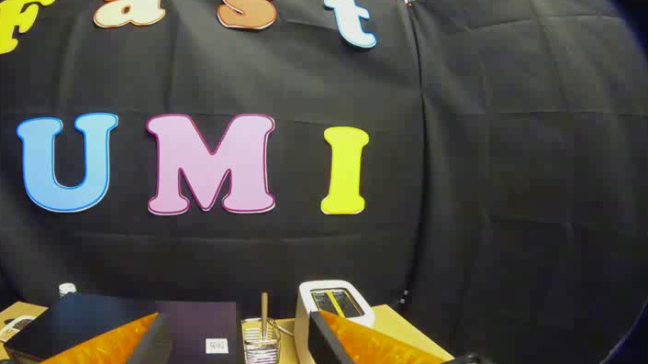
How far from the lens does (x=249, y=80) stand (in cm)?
85.1

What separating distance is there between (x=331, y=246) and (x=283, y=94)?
0.572m

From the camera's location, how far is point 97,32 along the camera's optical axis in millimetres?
635

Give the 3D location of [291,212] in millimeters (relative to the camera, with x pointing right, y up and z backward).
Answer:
(-97, -105, -902)

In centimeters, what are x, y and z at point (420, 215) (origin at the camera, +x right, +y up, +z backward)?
(38.8, -14.2, -114.2)

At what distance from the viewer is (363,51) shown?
3.444ft

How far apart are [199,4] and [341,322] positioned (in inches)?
42.63

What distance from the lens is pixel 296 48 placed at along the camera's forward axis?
0.929 m

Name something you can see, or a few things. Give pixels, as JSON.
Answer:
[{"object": "wire holder", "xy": [261, 344]}]

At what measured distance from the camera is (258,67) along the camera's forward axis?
0.866 metres

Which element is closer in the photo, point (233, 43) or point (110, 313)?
point (110, 313)

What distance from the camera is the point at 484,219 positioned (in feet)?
3.203

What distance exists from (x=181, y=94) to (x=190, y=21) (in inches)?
12.11

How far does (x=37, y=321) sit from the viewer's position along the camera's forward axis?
0.246 meters

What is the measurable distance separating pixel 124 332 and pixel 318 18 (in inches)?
46.24

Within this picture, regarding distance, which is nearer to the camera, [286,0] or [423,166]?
[286,0]

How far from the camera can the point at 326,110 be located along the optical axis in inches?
37.96

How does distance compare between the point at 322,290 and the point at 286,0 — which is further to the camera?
the point at 286,0
